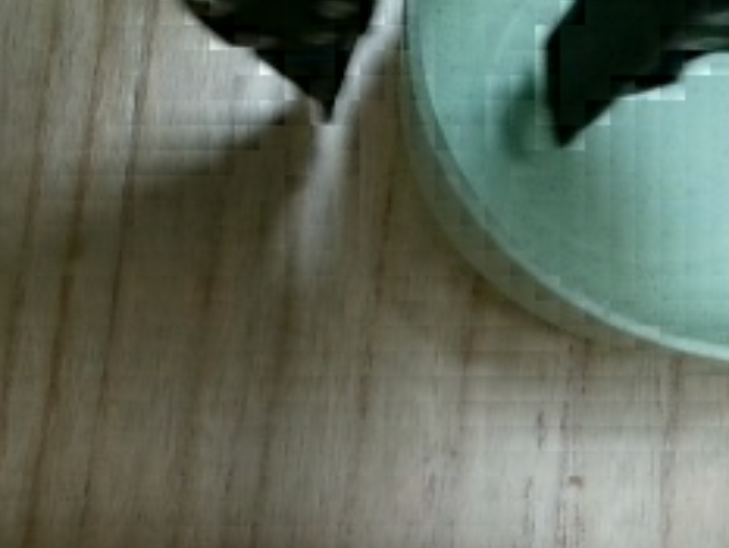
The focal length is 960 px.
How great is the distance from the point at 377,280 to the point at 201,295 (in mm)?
37

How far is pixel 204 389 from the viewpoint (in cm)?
20.0

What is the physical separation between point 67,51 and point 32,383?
72mm

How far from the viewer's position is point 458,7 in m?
0.20

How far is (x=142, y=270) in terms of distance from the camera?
0.20 m

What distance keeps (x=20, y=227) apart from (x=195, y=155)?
0.133 feet

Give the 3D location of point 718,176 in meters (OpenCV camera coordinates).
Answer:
(0.071, -0.019, 0.204)

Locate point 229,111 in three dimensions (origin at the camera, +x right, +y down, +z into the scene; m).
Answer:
(-0.029, -0.035, 0.208)

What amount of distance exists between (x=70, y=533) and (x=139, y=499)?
0.02m

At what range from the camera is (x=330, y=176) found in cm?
20.9

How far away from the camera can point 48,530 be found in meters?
0.19

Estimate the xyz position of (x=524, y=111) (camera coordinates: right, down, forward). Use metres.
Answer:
(0.033, -0.034, 0.205)

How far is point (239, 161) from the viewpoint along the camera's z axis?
0.679ft

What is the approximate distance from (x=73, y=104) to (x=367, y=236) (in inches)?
2.74

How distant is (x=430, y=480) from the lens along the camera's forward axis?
202 millimetres

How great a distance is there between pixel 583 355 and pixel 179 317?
8.5cm

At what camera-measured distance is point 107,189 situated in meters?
0.20

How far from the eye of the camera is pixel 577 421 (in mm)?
206
